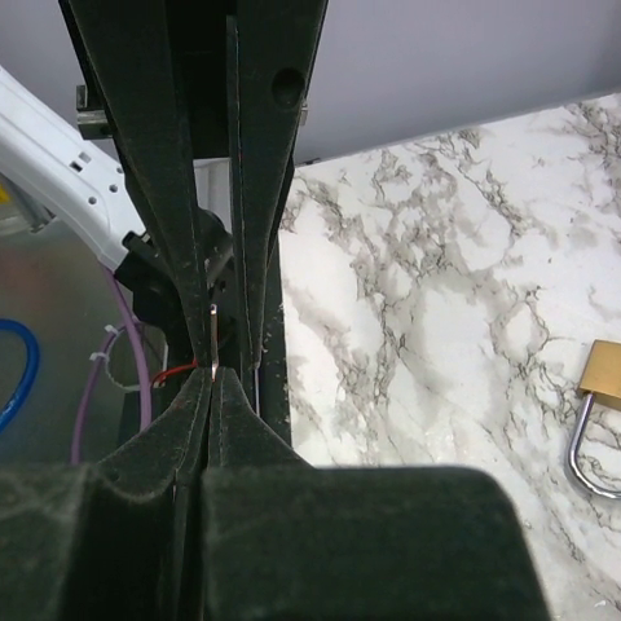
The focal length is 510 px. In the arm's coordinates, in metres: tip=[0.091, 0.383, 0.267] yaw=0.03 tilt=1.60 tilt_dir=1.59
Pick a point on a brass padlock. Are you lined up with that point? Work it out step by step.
Brass padlock: pixel (613, 381)
Spot straight below the gripper: (327, 590)
Offset right in the picture ≈ 0.215 m
Offset up in the picture ≈ 0.108 m
Picture right, in the arm's axes = (cos(yaw), sin(yaw)) = (cos(0.03), sin(0.03)) = (1.000, 0.030)
Picture up, in the arm's axes = (-sin(yaw), cos(yaw)) = (-0.030, 1.000)
Move = offset right × picture right + offset up × picture up = 0.215 × (1.000, 0.030) + 0.108 × (-0.030, 1.000) = (0.212, 0.114) m
Goal = tip + move = (0.091, 0.383) + (0.212, 0.114) = (0.303, 0.497) m
Distance to move = √(0.212² + 0.114²) = 0.241 m
Lined up (within 0.02 m)? 0.241 ≥ 0.02, so no
